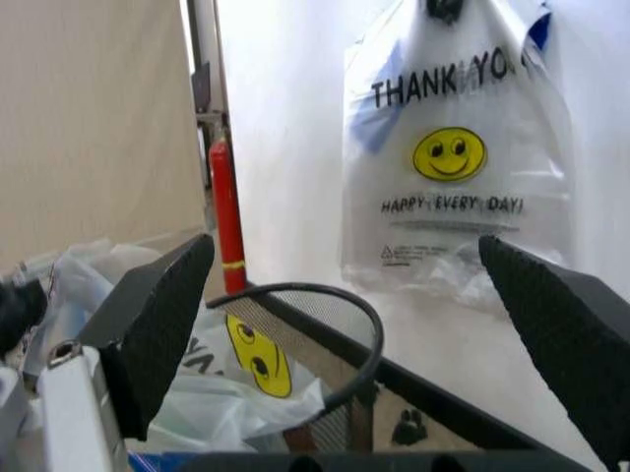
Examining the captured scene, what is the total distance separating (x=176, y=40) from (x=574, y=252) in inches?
92.73

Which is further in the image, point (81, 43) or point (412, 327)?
point (81, 43)

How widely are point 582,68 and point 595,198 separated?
111 millimetres

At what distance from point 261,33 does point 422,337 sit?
2.290ft

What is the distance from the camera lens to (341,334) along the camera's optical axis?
0.402 metres

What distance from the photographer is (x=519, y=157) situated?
0.398 metres

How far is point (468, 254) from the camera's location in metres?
0.475

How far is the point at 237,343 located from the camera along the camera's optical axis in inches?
12.93

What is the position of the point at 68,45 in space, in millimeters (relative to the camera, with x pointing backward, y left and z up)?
(-1812, 1386, 833)

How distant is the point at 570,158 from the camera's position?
0.349 meters

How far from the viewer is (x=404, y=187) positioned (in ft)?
1.684

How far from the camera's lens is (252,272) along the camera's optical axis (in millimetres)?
1118

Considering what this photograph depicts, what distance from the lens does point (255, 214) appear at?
1.037m

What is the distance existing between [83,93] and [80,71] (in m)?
0.095

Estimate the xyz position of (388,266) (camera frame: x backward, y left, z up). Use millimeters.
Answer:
(-550, -133, -35)

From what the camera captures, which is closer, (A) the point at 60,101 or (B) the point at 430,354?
(B) the point at 430,354

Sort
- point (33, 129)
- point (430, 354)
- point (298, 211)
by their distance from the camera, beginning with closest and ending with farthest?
point (430, 354) < point (298, 211) < point (33, 129)

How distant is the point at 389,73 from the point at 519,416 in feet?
1.396

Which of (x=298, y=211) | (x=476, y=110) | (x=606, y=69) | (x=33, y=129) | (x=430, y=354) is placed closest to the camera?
(x=606, y=69)

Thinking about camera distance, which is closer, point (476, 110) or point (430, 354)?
point (476, 110)

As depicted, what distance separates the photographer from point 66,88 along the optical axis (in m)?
1.834

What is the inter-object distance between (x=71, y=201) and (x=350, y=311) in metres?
2.157

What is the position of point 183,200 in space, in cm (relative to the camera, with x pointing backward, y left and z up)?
(-227.4, 90.5, 21.2)
